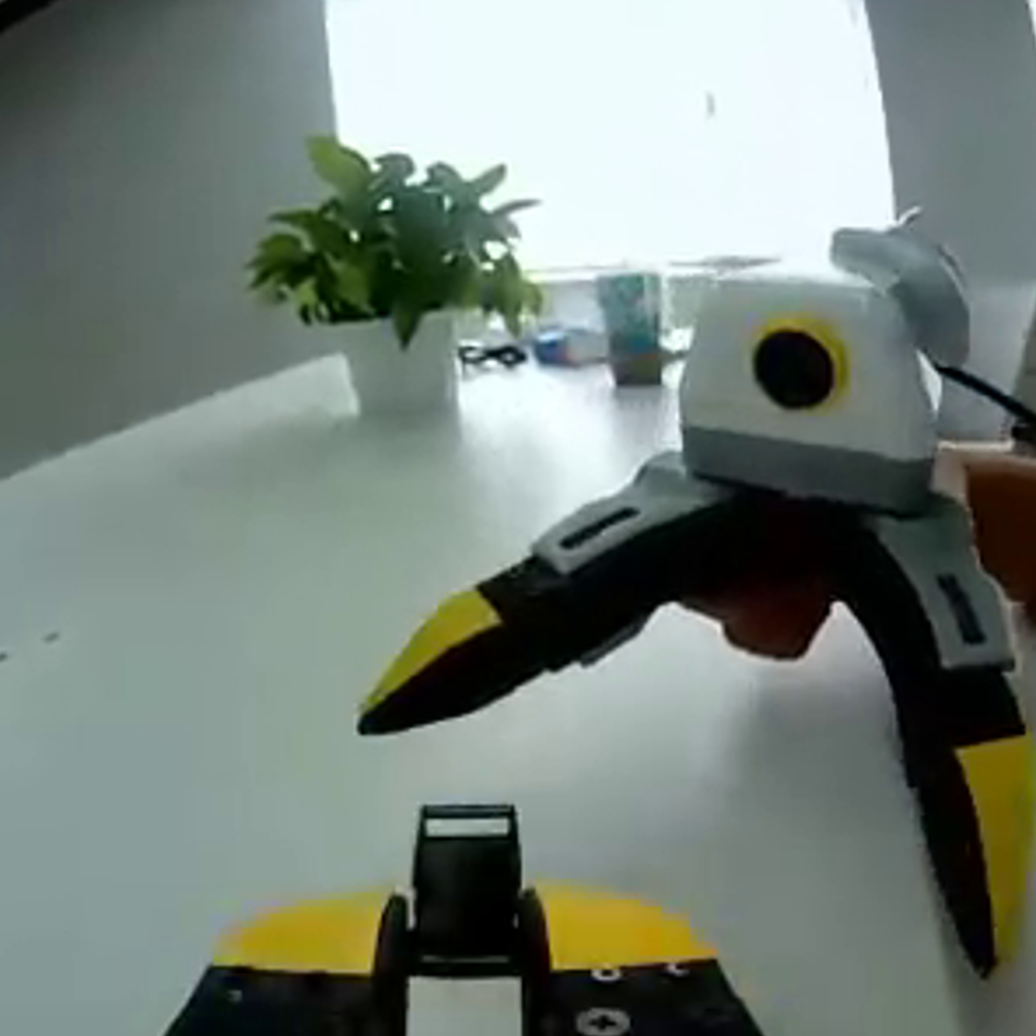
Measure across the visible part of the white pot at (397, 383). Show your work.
Physical size ≈ 13.2 cm
Opposite edges: (351, 372), (456, 363)
Size in the image = √((456 − 351)² + (372 − 363)²) = 105 px
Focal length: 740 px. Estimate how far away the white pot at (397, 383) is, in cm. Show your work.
Distance = focal length × physical size / size in the image = 740 × 13.2 / 105 = 93.0 cm
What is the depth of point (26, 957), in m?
0.182
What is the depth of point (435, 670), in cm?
20.1
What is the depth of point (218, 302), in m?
2.446
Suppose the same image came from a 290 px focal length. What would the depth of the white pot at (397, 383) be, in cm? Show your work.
Distance = focal length × physical size / size in the image = 290 × 13.2 / 105 = 36.5 cm
